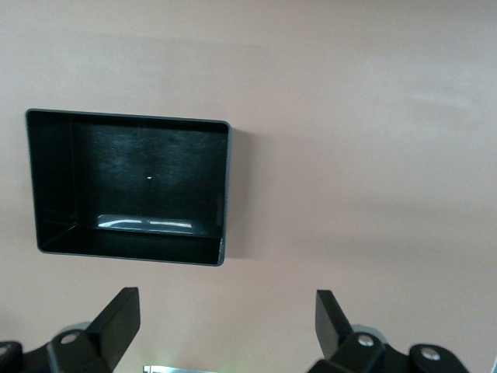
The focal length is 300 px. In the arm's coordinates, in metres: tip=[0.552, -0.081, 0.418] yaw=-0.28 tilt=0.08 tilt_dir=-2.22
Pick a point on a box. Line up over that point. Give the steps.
Box: pixel (132, 186)
Where the gripper would land: (248, 179)
Gap right in the image ~ -0.216 m
Gap up in the image ~ -0.010 m
Image right, in the arm's axes = (cos(yaw), sin(yaw)) = (cos(-0.28), sin(-0.28)) = (0.961, -0.276)
Image up, in the arm's axes = (-sin(yaw), cos(yaw)) = (0.276, 0.961)
Move = gap right * image right + gap up * image up = -0.216 * (0.961, -0.276) + (-0.010) * (0.276, 0.961) = (-0.210, 0.050) m
Goal = tip + move = (0.552, -0.081) + (-0.210, 0.050) = (0.342, -0.031) m
Distance to move = sqrt((-0.210)**2 + 0.050**2) = 0.216 m
Lined up before moving (within 0.02 m)? 0.216 >= 0.02, so no
